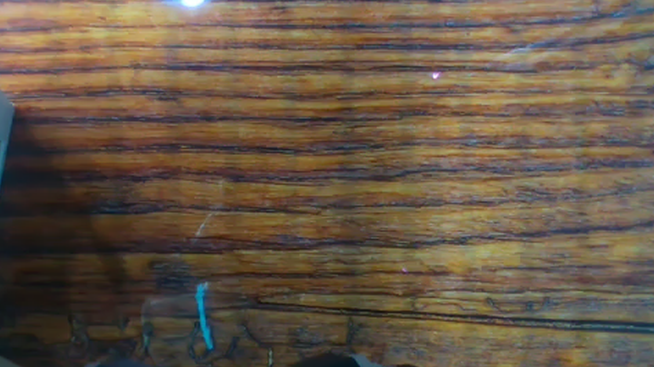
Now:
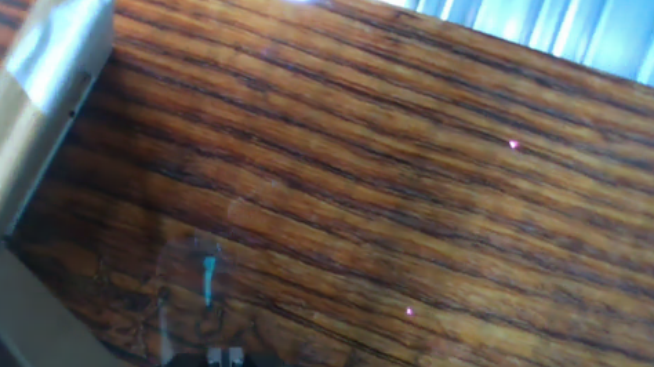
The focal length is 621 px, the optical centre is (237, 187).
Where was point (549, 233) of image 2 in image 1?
[493, 139]
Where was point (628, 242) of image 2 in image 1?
[569, 121]
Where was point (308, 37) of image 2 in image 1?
[200, 33]
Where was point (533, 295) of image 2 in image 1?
[500, 204]
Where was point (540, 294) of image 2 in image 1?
[506, 200]
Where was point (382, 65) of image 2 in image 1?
[279, 35]
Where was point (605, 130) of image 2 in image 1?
[507, 23]
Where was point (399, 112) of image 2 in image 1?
[311, 74]
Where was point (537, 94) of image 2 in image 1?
[433, 12]
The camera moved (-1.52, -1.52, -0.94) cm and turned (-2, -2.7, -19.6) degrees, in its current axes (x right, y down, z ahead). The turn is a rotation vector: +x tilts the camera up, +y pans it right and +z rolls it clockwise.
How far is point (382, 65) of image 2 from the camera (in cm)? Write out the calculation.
Same point in image 1: (279, 35)
Lens distortion: small
Corrected for the turn = (279, 35) rotated by (2, 2.7, 19.6) degrees = (362, 40)
Shift in y = 40 - 65 = -25 px
Pixels from centre = 40 - 187 = -147 px
Depth = (focal length · move down - pixels from centre · move ahead) / shift = (621 · (-1.52) - (-147) · (-0.94)) / (-25) = (-943.92 - 138.18) / (-25) = -1082.1 / (-25) = 43.3 cm
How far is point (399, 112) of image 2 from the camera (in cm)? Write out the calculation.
Same point in image 1: (311, 74)
Lens distortion: small
Corrected for the turn = (311, 74) rotated by (2, 2.7, 19.6) degrees = (379, 88)
Shift in y = 88 - 112 = -24 px
Pixels from centre = 88 - 187 = -99 px
Depth = (focal length · move down - pixels from centre · move ahead) / shift = (621 · (-1.52) - (-99) · (-0.94)) / (-24) = (-943.92 - 93.06) / (-24) = -1036.98 / (-24) = 43.2 cm
